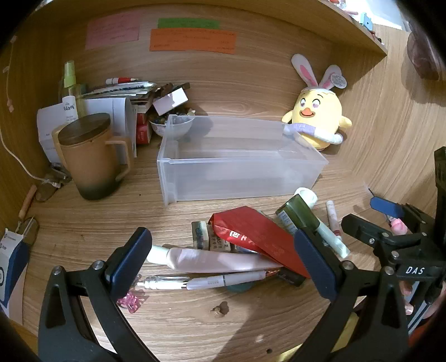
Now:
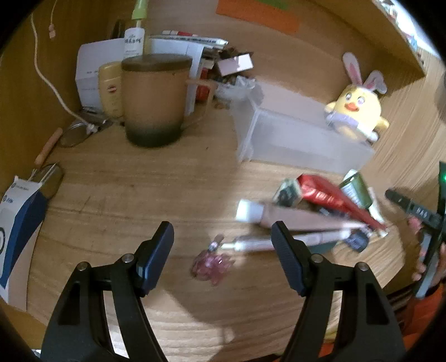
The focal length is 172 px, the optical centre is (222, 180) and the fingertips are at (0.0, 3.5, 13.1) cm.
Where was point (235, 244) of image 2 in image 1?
[145, 283]
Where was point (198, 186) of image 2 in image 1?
[127, 233]
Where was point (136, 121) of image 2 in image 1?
[79, 182]
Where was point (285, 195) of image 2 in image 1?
[197, 237]
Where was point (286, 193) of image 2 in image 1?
[197, 235]
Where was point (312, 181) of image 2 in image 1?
[223, 221]
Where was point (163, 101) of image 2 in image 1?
[91, 164]
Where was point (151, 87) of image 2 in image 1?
[78, 156]
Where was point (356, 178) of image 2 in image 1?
[293, 202]
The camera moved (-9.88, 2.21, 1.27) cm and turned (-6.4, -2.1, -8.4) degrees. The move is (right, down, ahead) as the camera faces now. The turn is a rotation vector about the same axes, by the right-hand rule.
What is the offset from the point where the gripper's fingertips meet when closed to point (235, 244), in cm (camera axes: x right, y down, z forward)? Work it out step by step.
Same point in image 1: (145, 283)
Lens distortion: too large to triangulate
Estimated depth ≈ 14.1 cm
Right of the camera ≈ 1.1 cm
Down from the camera ≈ 5.6 cm
From the fingertips = (right, down, depth) - fingertips = (1.1, 5.6, 14.1) - (0.0, 3.5, 13.1) = (1.1, 2.1, 1.0) cm
Between the fingers? no
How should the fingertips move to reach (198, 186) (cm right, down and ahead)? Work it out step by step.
Same point in image 1: (127, 233)
Lens distortion: too large to triangulate
Estimated depth ≈ 18.9 cm
Right of the camera = (x - centre x) * depth / focal length = (198 - 222) * 18.9 / 172 = -2.6 cm
Down from the camera = (y - centre y) * depth / focal length = (186 - 180) * 18.9 / 172 = 0.7 cm
From the fingertips = (right, down, depth) - fingertips = (-2.6, 0.7, 18.9) - (0.0, 3.5, 13.1) = (-2.6, -2.8, 5.8) cm
Between the fingers? no
